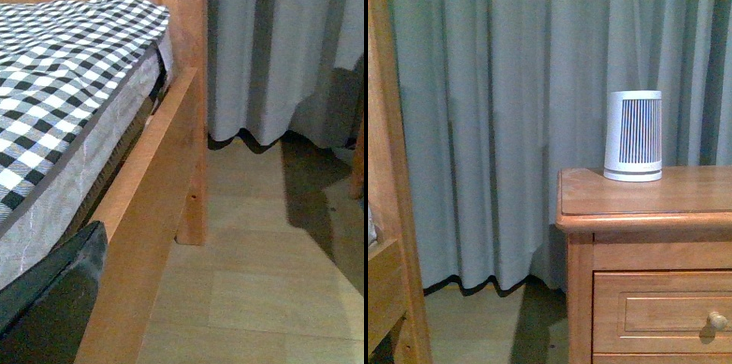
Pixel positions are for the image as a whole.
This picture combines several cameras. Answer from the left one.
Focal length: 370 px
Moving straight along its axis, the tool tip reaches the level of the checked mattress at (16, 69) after 21.6 centimetres.
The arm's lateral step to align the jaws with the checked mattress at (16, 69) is 17.2 centimetres to the left.
